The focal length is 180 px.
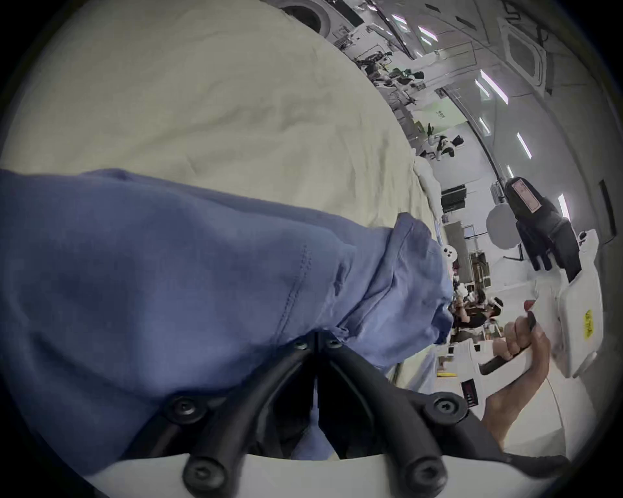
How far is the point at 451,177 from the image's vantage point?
3.478 metres

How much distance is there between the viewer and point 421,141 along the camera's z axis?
3.393 m

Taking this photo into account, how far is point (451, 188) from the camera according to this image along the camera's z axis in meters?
3.720

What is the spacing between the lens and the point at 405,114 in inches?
132.39

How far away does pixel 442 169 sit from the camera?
3468 millimetres

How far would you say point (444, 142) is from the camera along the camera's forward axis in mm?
2705

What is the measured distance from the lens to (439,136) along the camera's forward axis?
112.57 inches

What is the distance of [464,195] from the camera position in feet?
12.097
